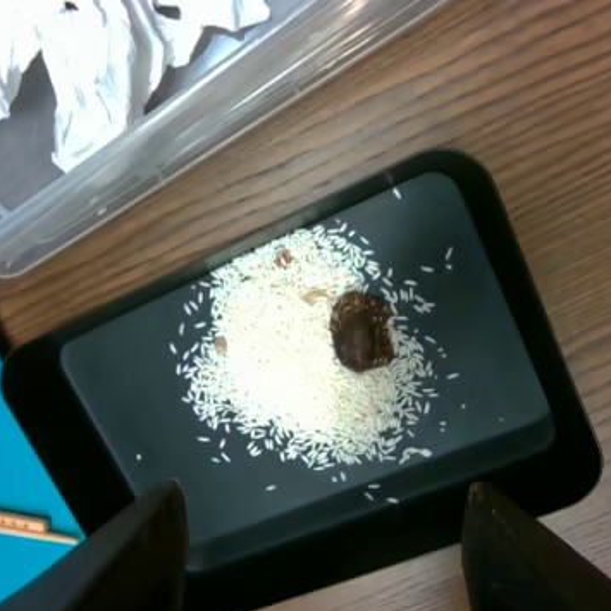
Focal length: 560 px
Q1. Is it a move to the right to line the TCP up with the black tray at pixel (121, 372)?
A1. no

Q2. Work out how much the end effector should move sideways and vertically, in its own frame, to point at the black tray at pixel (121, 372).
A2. Move 4.7 inches left and 3.9 inches down.

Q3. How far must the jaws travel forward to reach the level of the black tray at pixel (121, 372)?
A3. It's 8.3 inches.

